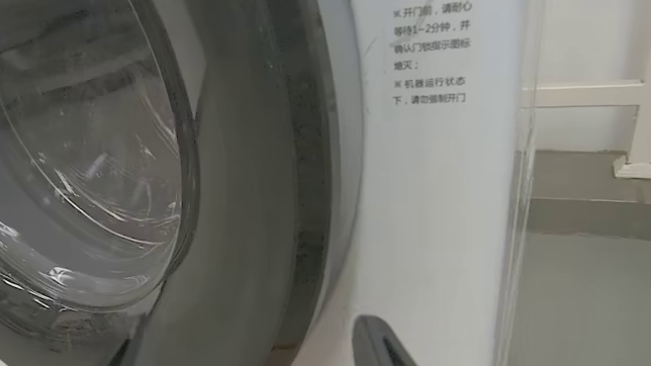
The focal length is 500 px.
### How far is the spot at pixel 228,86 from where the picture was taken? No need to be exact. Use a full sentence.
Looking through the camera, the spot at pixel 228,86 is about 22 cm away.

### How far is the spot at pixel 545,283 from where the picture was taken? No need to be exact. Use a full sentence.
Looking through the camera, the spot at pixel 545,283 is about 89 cm away.

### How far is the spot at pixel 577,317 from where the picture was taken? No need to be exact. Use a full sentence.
Looking through the camera, the spot at pixel 577,317 is about 80 cm away.

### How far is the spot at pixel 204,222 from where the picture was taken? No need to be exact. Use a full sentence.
Looking through the camera, the spot at pixel 204,222 is about 26 cm away.

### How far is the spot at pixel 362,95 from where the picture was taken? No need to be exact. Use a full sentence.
Looking through the camera, the spot at pixel 362,95 is about 24 cm away.

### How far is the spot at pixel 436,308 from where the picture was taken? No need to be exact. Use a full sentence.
Looking through the camera, the spot at pixel 436,308 is about 26 cm away.

